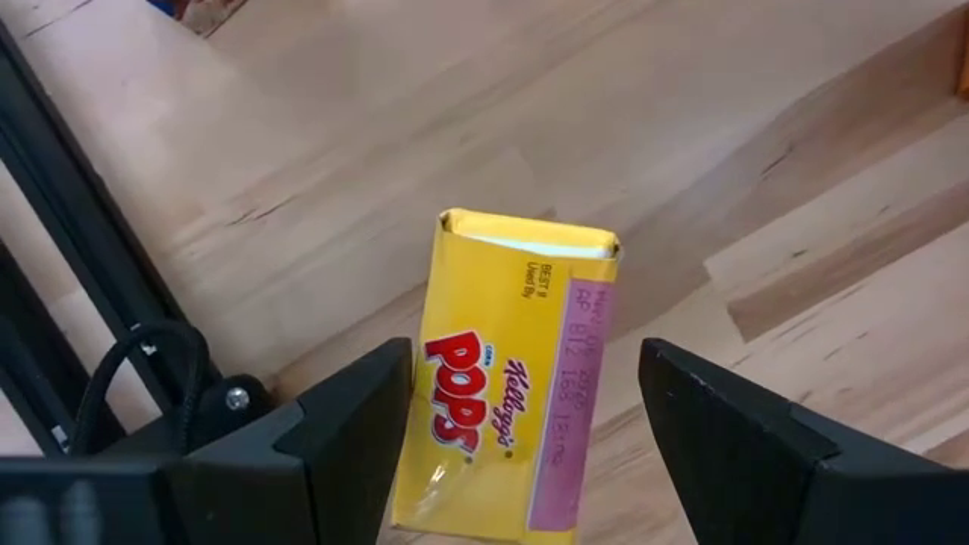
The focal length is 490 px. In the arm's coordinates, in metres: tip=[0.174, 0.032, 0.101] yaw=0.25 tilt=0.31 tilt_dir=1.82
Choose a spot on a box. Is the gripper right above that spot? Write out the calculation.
Box: pixel (507, 395)
Where the gripper would land: (533, 361)
Gap right in the image ≈ -0.005 m
Gap up in the image ≈ -0.005 m
Image right, in the arm's axes = (cos(yaw), sin(yaw)) = (cos(0.25), sin(0.25)) = (0.969, 0.247)
Image up, in the arm's axes = (-sin(yaw), cos(yaw)) = (-0.247, 0.969)
Move = gap right × image right + gap up × image up = -0.005 × (0.969, 0.247) + (-0.005) × (-0.247, 0.969) = (-0.004, -0.006) m
Target = tip + move = (0.174, 0.032) + (-0.004, -0.006) = (0.170, 0.026) m
Distance to move = √((-0.004)² + (-0.006)²) = 0.007 m
Lined up (within 0.02 m)? 0.007 < 0.02, so yes
